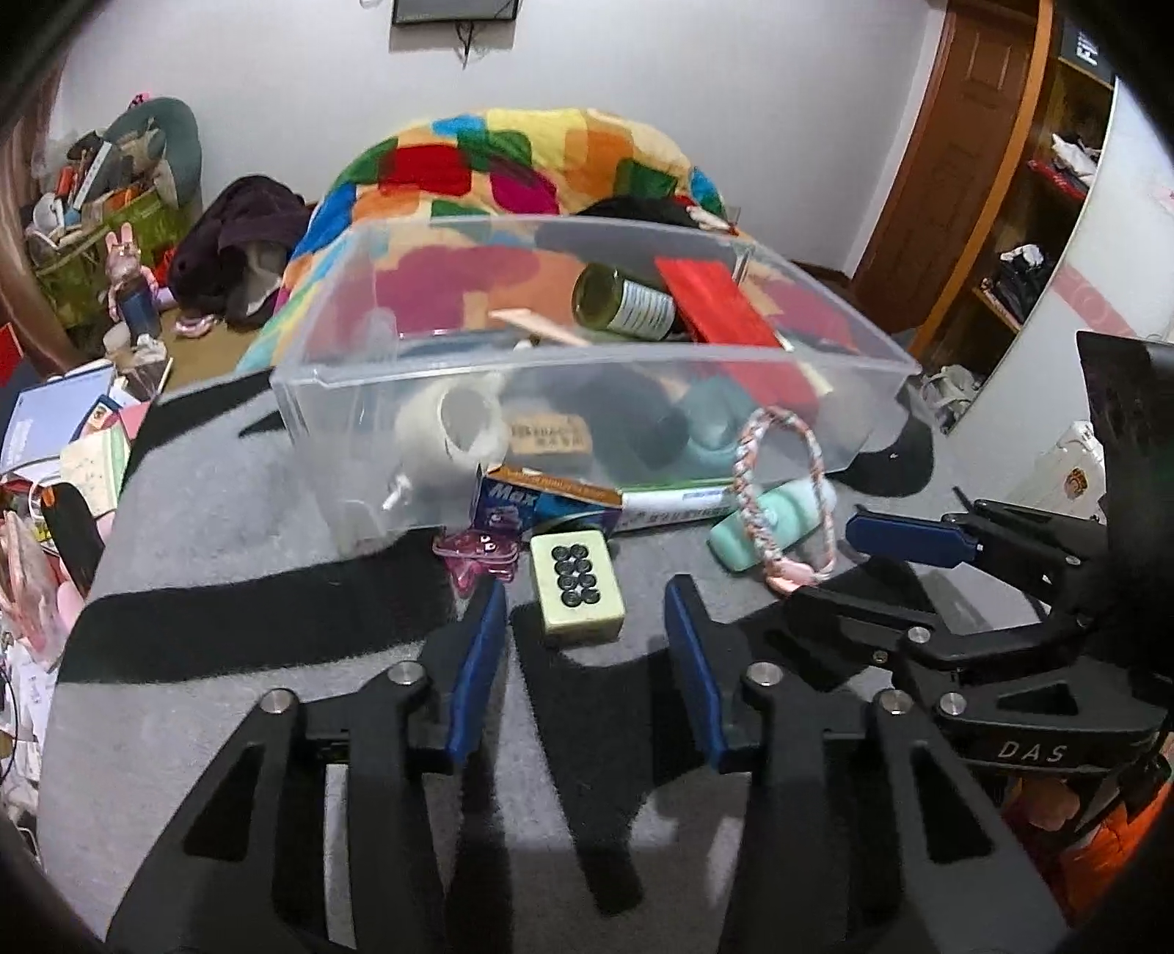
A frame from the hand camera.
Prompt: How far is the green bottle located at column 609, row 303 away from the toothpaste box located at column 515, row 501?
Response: Roughly 13.6 centimetres.

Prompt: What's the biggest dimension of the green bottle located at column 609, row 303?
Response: Roughly 6.1 centimetres.

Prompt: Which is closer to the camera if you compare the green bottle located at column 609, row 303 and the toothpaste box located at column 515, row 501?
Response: The toothpaste box.

